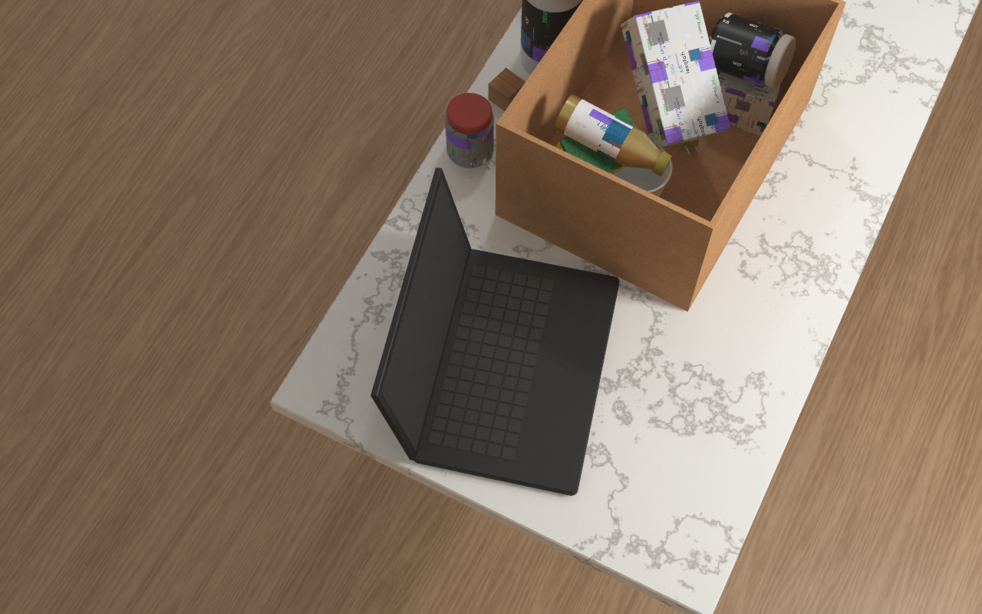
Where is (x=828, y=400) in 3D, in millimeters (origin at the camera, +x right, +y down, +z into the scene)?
(615, 170, 2361)

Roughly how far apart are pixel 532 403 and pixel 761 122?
53.7 centimetres

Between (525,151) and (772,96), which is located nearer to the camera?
(525,151)

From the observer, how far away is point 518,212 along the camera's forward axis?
1.772 metres

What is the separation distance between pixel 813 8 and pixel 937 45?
1.050 feet

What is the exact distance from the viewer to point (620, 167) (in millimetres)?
1725

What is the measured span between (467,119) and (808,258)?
0.505m

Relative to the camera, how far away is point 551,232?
1770 millimetres

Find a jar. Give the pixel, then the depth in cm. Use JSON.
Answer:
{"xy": [469, 130], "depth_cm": 176.4}

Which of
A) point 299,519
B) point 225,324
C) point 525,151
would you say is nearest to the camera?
point 525,151

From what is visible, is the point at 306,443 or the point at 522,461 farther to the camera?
the point at 306,443

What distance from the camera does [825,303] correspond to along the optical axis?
1.752 meters

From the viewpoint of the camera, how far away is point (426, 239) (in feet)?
5.196

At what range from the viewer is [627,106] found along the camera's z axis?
189.4cm

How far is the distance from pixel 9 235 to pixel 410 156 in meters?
0.794

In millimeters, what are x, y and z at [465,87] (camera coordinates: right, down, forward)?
(-53, -453, 2676)

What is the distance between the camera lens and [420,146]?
8.561 ft

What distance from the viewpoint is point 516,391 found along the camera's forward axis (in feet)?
5.511
